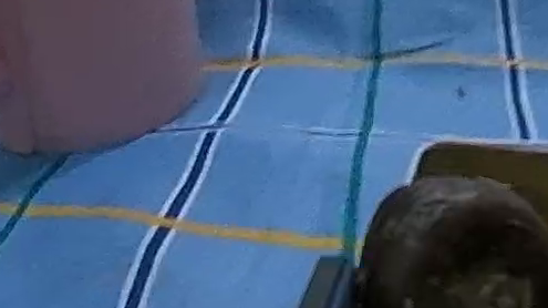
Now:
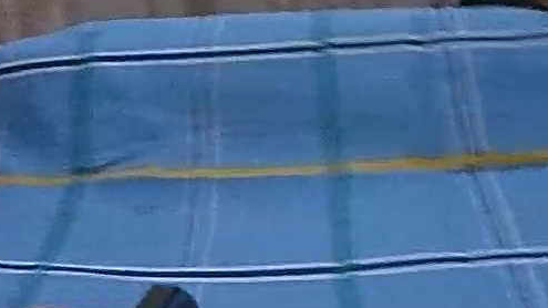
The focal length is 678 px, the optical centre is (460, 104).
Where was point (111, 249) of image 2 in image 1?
[433, 123]
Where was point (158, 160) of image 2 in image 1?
[462, 50]
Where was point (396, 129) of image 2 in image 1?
out of view
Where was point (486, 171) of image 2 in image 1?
out of view
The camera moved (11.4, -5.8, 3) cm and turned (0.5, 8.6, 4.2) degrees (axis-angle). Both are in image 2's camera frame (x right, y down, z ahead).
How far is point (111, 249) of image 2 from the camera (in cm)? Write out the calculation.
In image 1: (433, 123)
Lens distortion: too large to triangulate
Depth by eye: about 30.7 cm
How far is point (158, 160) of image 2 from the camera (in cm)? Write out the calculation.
In image 1: (462, 50)
Lens distortion: too large to triangulate
Depth by eye: about 36.4 cm
